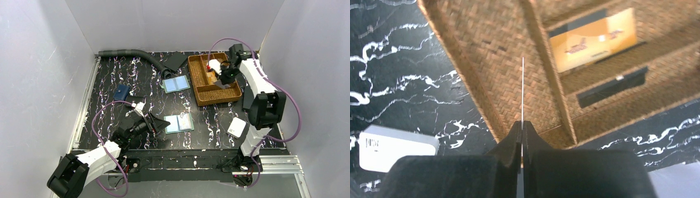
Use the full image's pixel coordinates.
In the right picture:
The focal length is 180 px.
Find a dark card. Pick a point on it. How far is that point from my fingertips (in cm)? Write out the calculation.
Where the fingertips would meet: at (523, 124), depth ≈ 14.9 cm
Dark card: at (611, 86), depth ≈ 29.1 cm
Forward = object depth − fingertip depth = 29.1 − 14.9 = 14.2 cm
Right of the fingertips ≈ 14.3 cm
Down from the fingertips ≈ -4.2 cm
Distance = √(forward² + right² + down²) = √(14.2² + 14.3² + (-4.2)²) = 20.6 cm
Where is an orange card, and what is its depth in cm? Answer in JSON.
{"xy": [593, 39], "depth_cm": 25.9}
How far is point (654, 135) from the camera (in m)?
0.364
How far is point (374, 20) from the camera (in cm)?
21.6
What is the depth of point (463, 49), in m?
0.241
